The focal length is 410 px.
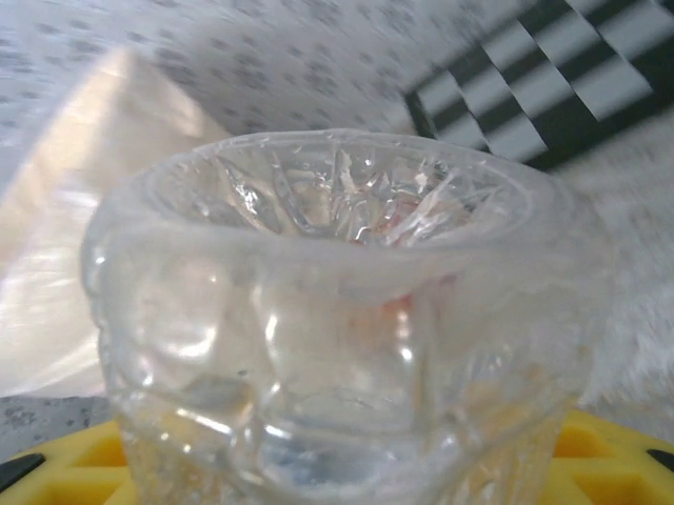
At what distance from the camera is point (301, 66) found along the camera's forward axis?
49.7 cm

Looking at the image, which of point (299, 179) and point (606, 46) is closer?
point (299, 179)

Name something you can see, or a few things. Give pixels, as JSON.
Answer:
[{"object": "clear crushed bottle", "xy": [337, 316]}]

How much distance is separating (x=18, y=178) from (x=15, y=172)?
0.033ft

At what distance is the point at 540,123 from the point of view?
13.82 inches

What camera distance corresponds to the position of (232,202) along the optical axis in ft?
0.523

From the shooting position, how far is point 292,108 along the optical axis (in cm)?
54.0

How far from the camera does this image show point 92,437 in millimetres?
69

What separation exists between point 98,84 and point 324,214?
0.330 meters

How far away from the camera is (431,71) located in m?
0.523

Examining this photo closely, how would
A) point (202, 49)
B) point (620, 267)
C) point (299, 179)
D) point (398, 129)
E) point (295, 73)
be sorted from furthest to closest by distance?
1. point (398, 129)
2. point (295, 73)
3. point (202, 49)
4. point (620, 267)
5. point (299, 179)

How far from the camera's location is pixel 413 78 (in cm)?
52.9

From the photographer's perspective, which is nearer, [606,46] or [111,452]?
[111,452]

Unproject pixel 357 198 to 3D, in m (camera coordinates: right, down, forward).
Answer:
(0.007, -0.020, 0.153)

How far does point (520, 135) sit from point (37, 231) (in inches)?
14.17

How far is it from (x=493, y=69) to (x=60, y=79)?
0.480m

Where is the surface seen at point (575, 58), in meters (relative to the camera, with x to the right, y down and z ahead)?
(0.207, -0.170, 0.356)

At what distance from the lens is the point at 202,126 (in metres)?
0.284
